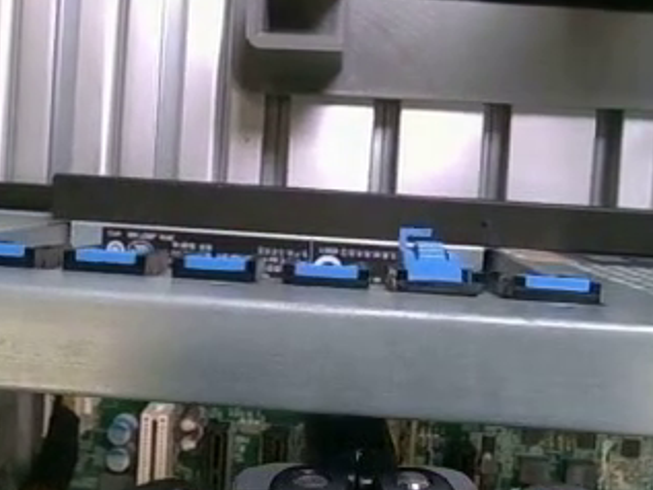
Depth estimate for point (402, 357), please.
0.125 m.

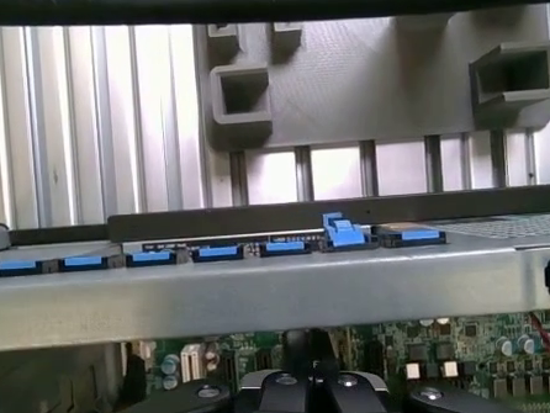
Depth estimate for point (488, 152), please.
0.298 m.

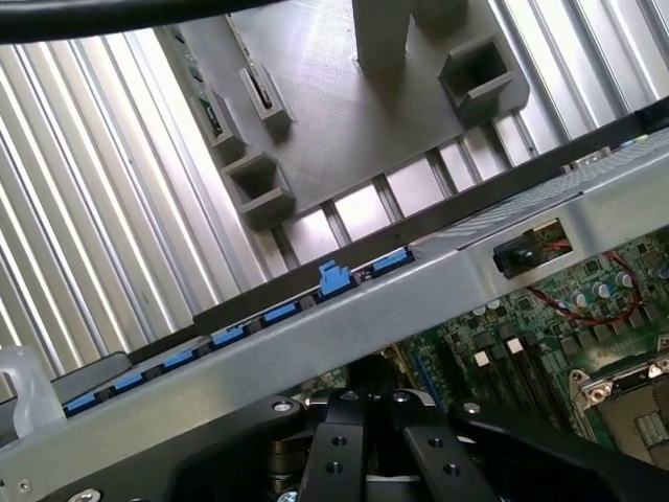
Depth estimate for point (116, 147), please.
0.302 m.

